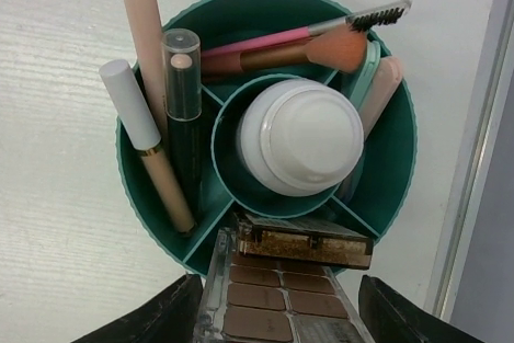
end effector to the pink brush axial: 12.3 centimetres
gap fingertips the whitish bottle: 5.1 centimetres
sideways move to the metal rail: right by 15.7 centimetres
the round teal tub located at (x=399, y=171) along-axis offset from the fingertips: 9.2 centimetres
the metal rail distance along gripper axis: 17.4 centimetres
